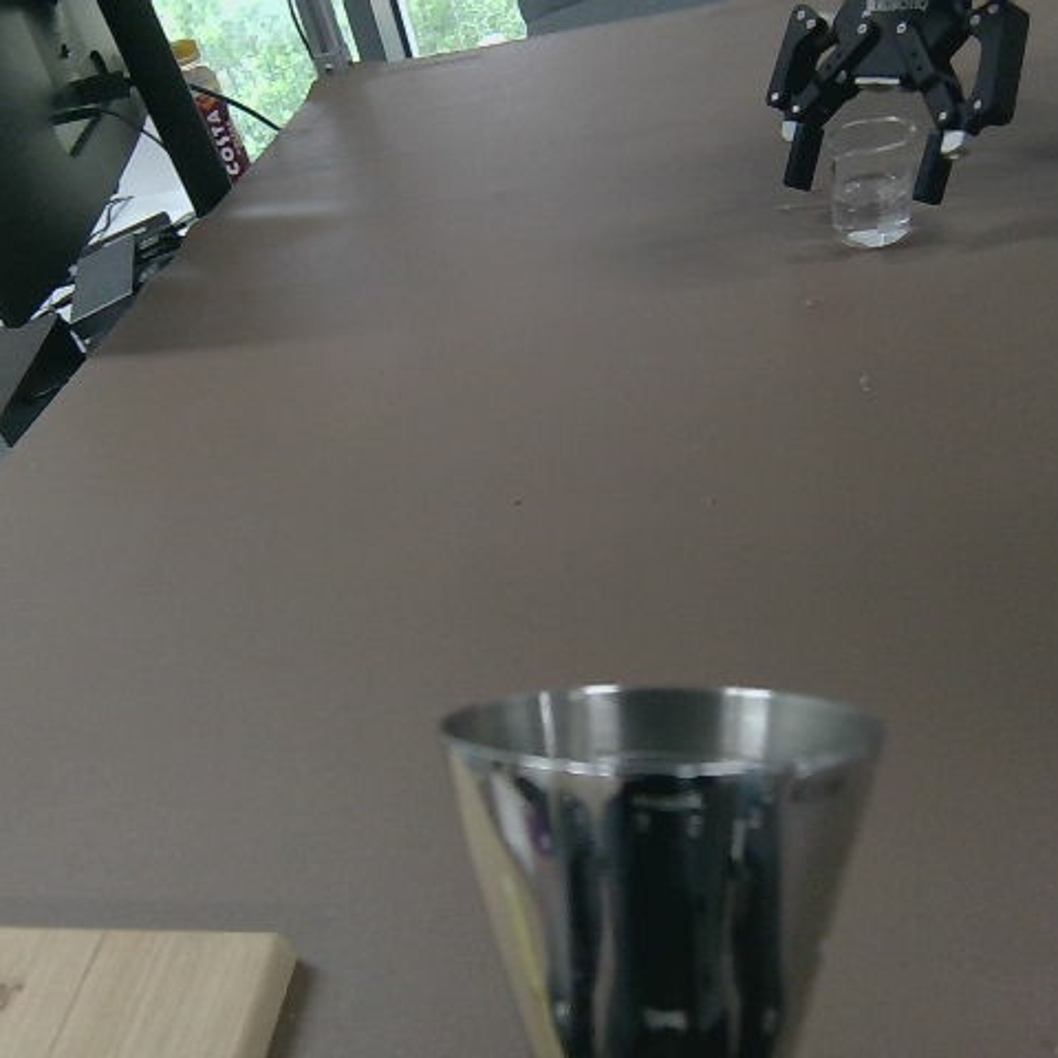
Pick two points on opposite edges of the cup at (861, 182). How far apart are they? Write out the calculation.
Real span ~ 4.7 cm
Edges: (832, 182), (913, 182)
Span in pixels = 913 - 832 = 81 px
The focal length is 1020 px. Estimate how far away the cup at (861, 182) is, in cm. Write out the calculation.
Distance = focal length * real span / span in pixels = 1020 * 4.7 / 81 = 59.2 cm
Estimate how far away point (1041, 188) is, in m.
0.625
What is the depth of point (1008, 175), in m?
0.646
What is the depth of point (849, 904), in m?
0.313
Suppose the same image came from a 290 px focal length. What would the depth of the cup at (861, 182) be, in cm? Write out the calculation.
Distance = focal length * real span / span in pixels = 290 * 4.7 / 81 = 16.8 cm
